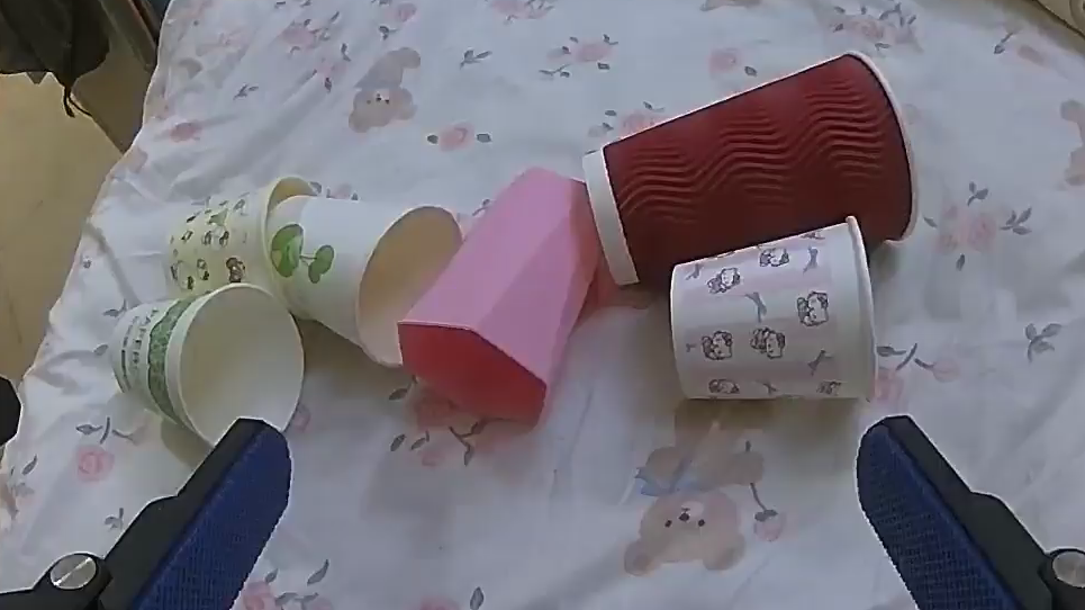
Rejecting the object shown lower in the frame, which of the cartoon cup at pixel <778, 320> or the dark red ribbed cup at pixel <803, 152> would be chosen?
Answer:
the dark red ribbed cup
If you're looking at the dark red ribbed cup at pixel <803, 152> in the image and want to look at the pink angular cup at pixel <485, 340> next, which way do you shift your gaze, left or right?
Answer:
left
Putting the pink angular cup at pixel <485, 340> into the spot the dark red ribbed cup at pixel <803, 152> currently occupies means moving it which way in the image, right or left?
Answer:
right
